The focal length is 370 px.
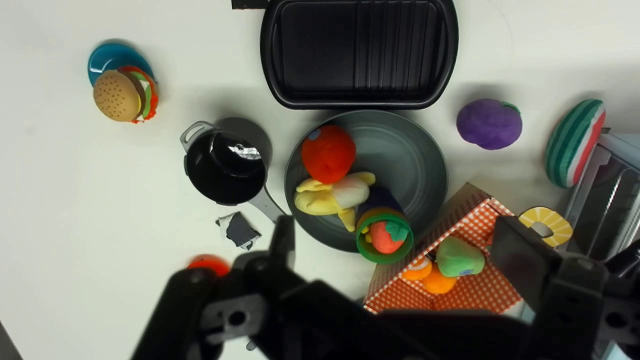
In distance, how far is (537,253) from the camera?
127 millimetres

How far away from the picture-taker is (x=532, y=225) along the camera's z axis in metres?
0.509

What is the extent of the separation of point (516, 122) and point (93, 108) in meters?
0.614

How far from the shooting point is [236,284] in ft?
0.371

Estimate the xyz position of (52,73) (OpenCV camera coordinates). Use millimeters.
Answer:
(-397, -160, 543)

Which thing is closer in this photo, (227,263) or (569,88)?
(569,88)

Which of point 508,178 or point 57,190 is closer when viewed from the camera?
point 508,178

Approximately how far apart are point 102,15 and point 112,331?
0.652m

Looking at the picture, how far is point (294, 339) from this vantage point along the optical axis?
0.321 feet

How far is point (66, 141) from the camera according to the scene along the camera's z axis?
1.950 feet

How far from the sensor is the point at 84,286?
74.5 cm

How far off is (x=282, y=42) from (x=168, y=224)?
38.1 centimetres

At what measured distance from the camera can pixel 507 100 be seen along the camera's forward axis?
525 millimetres

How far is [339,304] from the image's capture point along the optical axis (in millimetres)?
90

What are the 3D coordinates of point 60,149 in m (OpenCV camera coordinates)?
(-0.427, -0.053, 0.601)

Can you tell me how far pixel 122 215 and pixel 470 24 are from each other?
63.8cm

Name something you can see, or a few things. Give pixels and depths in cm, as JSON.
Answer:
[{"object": "grey plate", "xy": [409, 160], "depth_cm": 56.9}, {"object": "long grey handle", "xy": [266, 204], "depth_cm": 54.1}, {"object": "black ridged pan", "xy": [320, 49], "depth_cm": 50.4}, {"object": "small grey loop handle", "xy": [192, 132], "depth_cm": 50.4}]

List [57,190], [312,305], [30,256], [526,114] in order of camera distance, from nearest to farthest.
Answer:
[312,305]
[526,114]
[57,190]
[30,256]
